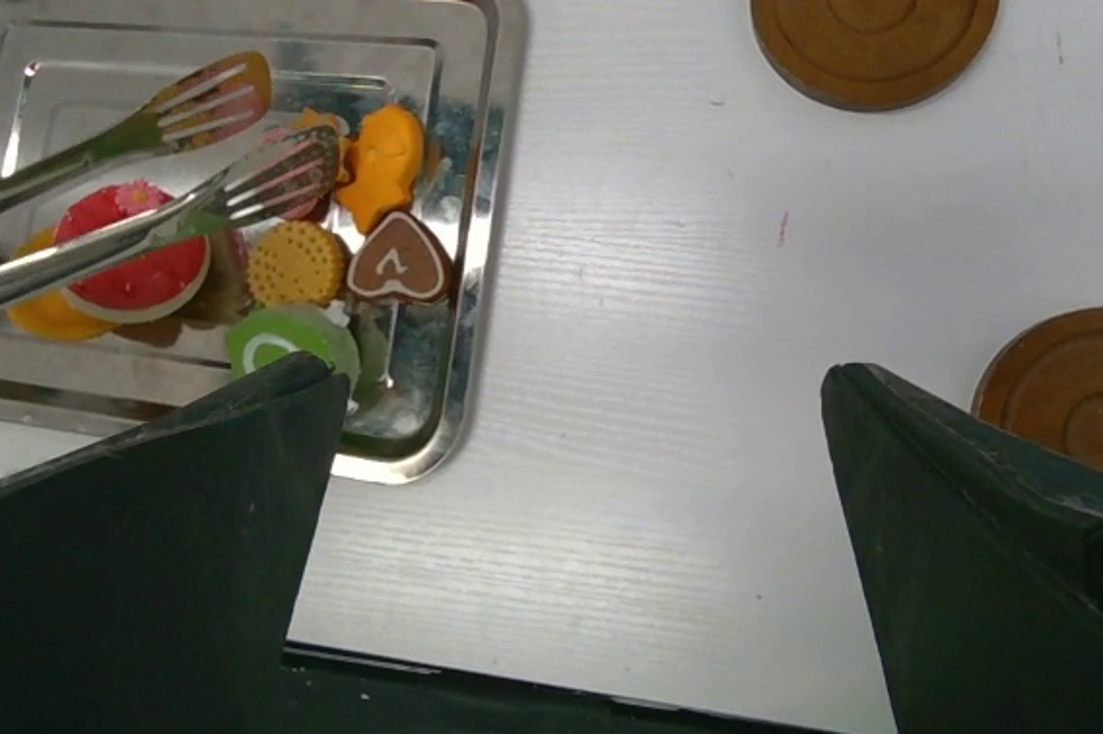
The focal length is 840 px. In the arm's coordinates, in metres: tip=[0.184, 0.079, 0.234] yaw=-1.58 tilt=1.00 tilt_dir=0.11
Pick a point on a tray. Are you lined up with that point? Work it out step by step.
Tray: at (70, 26)
Going straight down, the gripper lands at: (677, 364)
Offset right in the picture ≈ -0.335 m
Offset up in the picture ≈ 0.184 m
Picture right, in the arm's axes = (cos(yaw), sin(yaw)) = (cos(-1.58), sin(-1.58)) = (-0.009, -1.000)
Picture up, in the arm's axes = (-sin(yaw), cos(yaw)) = (1.000, -0.009)
Move = offset right · picture right + offset up · picture up = -0.335 · (-0.009, -1.000) + 0.184 · (1.000, -0.009) = (0.187, 0.333) m
New position = tip + move = (0.184, 0.079) + (0.187, 0.333) = (0.371, 0.412) m
Distance to move = √(0.187² + 0.333²) = 0.382 m
Lined up (within 0.02 m)? 0.382 ≥ 0.02, so no
